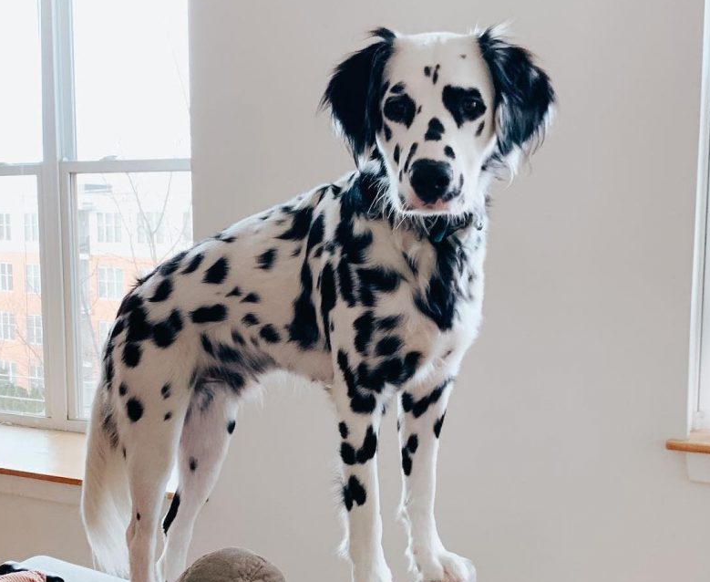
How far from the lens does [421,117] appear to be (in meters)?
1.04

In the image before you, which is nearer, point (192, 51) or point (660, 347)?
point (660, 347)

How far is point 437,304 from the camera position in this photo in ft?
3.49

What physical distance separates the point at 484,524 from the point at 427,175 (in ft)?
3.66

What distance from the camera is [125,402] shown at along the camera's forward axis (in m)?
1.21

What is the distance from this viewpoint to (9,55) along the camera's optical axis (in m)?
2.68

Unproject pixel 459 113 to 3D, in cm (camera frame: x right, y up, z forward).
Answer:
(14, 23, 105)

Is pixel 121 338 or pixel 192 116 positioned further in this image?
pixel 192 116

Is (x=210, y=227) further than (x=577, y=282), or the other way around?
(x=210, y=227)

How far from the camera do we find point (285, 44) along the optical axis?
194 cm

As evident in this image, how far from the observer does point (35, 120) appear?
2657mm

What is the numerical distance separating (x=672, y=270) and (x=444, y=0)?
77cm

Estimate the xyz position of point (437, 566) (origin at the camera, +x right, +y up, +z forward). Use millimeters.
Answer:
(127, -420, 1211)

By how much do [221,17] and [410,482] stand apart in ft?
4.38

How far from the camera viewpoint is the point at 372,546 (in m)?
1.10

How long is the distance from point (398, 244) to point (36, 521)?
1.85 meters

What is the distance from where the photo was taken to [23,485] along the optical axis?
234 centimetres

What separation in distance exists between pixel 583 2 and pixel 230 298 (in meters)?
1.03

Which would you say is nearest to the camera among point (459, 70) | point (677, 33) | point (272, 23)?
point (459, 70)

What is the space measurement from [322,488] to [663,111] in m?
1.18

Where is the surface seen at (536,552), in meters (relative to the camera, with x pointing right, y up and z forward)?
(0.41, -0.59, 1.80)

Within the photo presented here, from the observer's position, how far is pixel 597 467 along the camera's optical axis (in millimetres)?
1733

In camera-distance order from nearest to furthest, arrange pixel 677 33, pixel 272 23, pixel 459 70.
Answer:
pixel 459 70, pixel 677 33, pixel 272 23
